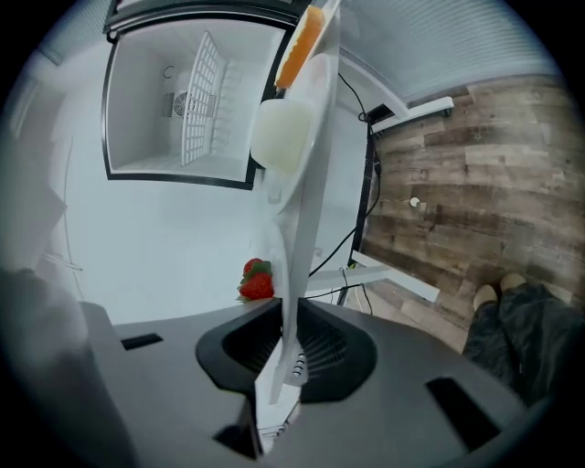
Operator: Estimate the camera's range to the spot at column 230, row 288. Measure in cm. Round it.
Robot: 73 cm
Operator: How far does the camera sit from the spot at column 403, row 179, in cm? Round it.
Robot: 64 cm
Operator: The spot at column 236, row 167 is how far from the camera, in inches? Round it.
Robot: 15 in
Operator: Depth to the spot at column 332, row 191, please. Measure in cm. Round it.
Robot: 80 cm
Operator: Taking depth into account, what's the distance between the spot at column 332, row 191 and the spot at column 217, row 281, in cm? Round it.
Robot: 85 cm
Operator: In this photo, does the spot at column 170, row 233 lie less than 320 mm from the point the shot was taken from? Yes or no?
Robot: no
